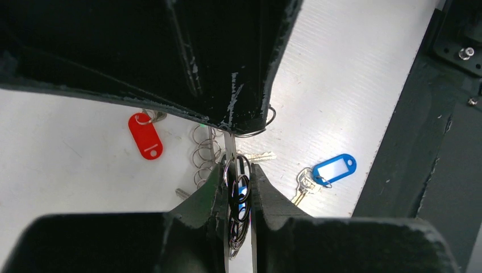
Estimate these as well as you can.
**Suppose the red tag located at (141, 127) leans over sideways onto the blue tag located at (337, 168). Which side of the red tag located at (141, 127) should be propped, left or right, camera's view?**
right

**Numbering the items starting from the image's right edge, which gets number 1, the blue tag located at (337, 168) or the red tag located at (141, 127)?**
the blue tag

